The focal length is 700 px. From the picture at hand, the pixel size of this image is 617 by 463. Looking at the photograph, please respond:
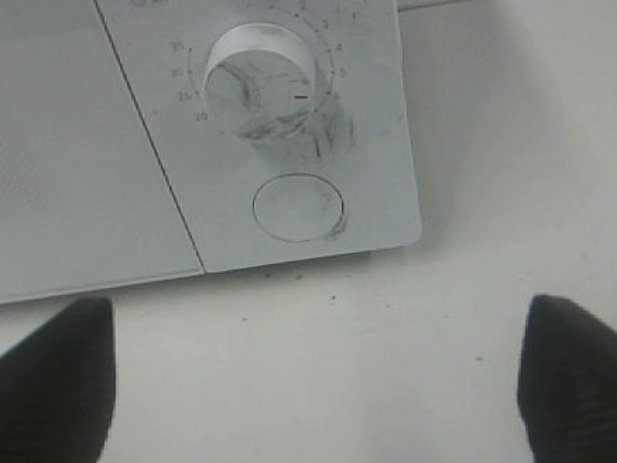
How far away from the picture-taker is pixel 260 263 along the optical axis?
29.6 centimetres

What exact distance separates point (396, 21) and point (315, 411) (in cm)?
14.1

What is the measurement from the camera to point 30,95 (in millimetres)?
244

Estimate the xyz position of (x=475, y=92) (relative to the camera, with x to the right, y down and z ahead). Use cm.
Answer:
(9.4, -7.9, 39.3)

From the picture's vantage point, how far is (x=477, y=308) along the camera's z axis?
28.2 centimetres

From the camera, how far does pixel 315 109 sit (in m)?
0.244

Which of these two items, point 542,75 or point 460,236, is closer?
point 460,236

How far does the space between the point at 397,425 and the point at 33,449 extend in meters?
0.178

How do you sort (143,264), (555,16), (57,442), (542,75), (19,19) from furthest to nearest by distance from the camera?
1. (555,16)
2. (542,75)
3. (143,264)
4. (19,19)
5. (57,442)

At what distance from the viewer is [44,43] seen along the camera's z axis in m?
0.230

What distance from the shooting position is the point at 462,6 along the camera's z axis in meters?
0.472

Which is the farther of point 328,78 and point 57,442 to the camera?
point 328,78

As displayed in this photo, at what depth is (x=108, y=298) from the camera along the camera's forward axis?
328 mm

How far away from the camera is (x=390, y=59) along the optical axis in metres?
0.230

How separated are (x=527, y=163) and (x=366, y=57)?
0.143m

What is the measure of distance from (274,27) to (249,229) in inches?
3.56

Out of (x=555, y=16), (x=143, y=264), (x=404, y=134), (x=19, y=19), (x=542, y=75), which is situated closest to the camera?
(x=19, y=19)

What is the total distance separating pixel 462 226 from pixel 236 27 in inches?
5.76

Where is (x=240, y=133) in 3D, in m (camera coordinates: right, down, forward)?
(-0.022, -0.032, 0.231)

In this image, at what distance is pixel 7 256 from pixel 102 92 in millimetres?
95

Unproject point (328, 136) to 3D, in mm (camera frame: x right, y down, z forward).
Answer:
(7, -34, 251)

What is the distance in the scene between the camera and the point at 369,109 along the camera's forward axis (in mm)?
244

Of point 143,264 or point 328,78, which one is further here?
point 143,264
